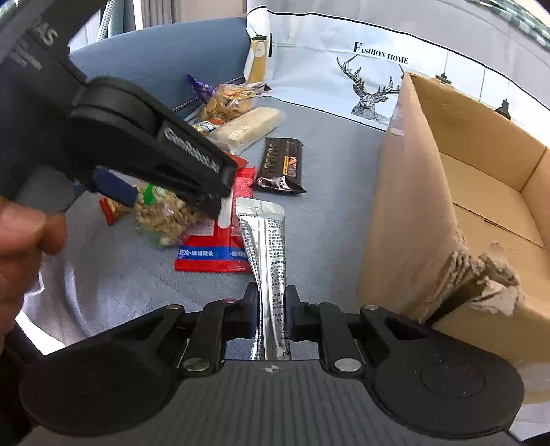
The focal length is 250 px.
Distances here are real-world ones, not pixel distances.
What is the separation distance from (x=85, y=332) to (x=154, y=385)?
17.1 centimetres

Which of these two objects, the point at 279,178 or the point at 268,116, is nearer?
the point at 279,178

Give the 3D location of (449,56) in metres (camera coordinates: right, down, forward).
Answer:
(0.394, -0.384, 0.367)

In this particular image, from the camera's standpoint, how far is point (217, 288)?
19.2cm

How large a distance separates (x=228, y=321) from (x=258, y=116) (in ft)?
1.049

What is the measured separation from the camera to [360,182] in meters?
0.298

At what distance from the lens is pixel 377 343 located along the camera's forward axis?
0.068 meters

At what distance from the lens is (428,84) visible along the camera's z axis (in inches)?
10.27

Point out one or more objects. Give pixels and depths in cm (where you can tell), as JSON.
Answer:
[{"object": "box", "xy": [405, 213]}, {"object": "silver packet", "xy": [266, 247], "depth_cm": 14.0}]

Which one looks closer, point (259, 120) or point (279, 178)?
point (279, 178)

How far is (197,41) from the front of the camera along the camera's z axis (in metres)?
0.328

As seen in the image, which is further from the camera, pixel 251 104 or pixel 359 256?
pixel 251 104

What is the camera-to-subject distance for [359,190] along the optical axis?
0.942ft

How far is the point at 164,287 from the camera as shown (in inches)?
7.47

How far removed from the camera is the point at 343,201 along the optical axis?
27.2 centimetres

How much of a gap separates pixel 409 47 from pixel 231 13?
618mm

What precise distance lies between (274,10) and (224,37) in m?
0.204

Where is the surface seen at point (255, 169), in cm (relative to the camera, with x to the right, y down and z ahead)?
(-1.9, -7.0, 29.8)
